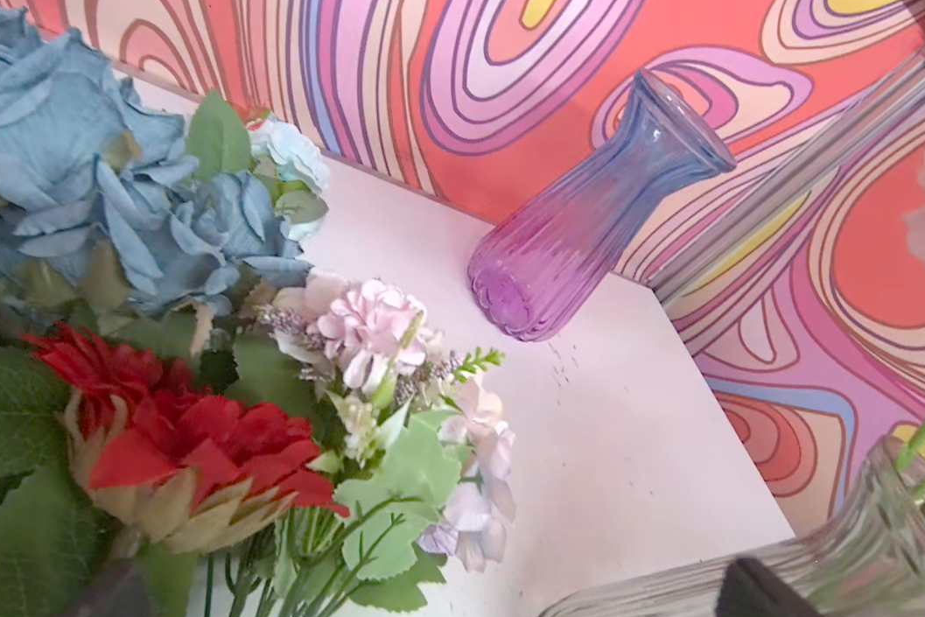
[request] Judging by the image, which way, down or up, should the red gerbera seen at 188,446 go to reach the purple-blue vase seen at 588,236?
[reply] up
[request] Lateral alignment with the red gerbera seen at 188,446: which direction should the gripper move?
[reply] left
[request] Would the fingertips end up beyond the purple-blue vase seen at 588,236 if the gripper moved forward exactly 80 cm?
[reply] Yes.
